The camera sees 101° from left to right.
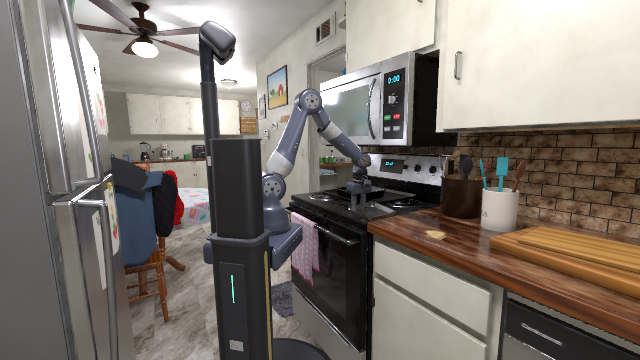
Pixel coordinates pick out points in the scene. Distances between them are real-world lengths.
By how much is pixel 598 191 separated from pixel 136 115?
6.591 metres

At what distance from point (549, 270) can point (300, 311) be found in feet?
4.777

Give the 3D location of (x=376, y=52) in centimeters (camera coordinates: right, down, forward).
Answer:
(31.0, -70.1, 146.2)

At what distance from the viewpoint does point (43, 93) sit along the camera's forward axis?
0.644 metres

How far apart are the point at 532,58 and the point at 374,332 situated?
1.220m

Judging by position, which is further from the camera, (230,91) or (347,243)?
(230,91)

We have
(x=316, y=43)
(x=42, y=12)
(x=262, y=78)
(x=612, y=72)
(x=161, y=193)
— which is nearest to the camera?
(x=42, y=12)

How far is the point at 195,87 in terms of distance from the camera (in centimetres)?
577.0

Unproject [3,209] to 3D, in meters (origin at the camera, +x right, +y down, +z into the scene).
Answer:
(-0.751, 0.070, 0.631)

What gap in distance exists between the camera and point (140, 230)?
1.669 m

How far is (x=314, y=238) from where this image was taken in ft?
4.708

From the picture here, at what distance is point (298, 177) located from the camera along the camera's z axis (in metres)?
3.151

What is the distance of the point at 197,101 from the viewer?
591.1 centimetres

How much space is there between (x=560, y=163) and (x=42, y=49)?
1.719 metres

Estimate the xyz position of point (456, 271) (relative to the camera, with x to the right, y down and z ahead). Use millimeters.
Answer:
(437, 293, 851)

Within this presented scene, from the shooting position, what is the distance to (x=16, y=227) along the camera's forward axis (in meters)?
0.646

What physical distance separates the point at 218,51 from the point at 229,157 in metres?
0.364

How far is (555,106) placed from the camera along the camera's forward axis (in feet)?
2.731

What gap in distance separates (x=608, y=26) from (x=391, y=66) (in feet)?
2.341

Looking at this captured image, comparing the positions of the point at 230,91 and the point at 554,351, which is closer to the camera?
the point at 554,351

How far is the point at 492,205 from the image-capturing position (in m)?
1.016

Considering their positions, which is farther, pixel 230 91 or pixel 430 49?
pixel 230 91

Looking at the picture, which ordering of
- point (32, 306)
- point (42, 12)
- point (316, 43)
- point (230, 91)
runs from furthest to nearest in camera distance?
point (230, 91)
point (316, 43)
point (32, 306)
point (42, 12)
